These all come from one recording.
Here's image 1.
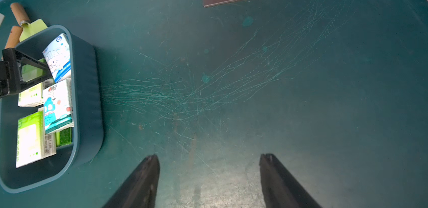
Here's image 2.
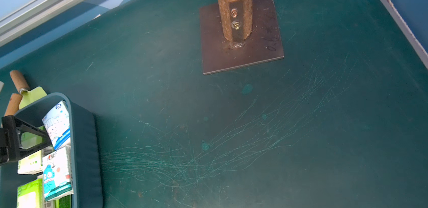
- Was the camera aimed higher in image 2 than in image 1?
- yes
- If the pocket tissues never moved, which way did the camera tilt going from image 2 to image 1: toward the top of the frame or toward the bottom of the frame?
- toward the bottom of the frame
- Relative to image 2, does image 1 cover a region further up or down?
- down
